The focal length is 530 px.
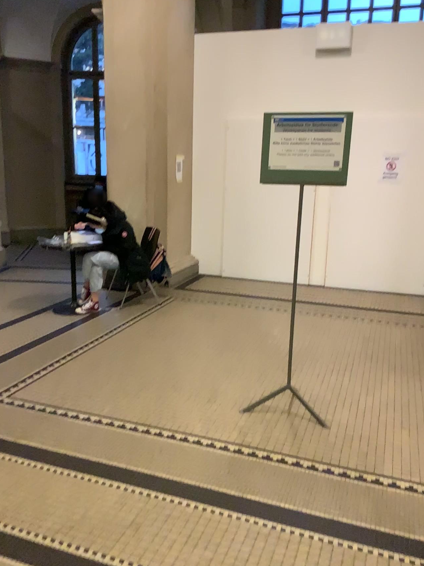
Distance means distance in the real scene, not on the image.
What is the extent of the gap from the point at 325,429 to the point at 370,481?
20.7 inches

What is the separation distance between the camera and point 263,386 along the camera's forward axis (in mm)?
3731

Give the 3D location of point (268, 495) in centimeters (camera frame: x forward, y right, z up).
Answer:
(249, 27, -101)

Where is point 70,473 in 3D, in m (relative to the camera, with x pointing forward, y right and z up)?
(2.60, -0.70, -0.94)

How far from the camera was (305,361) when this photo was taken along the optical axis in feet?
13.9

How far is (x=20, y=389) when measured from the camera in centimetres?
355

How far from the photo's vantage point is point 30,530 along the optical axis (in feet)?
7.21

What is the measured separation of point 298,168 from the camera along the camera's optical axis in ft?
9.98

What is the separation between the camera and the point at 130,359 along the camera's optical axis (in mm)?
4170

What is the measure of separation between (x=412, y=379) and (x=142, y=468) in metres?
2.22

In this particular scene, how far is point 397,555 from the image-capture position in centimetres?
212

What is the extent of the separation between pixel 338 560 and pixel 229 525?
1.52 feet

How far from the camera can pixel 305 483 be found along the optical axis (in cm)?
260

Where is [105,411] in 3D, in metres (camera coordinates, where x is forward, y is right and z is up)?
(3.27, -0.66, -0.80)

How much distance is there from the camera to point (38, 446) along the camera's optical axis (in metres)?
2.84

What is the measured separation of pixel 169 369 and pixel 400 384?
1689mm

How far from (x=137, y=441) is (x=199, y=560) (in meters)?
0.95
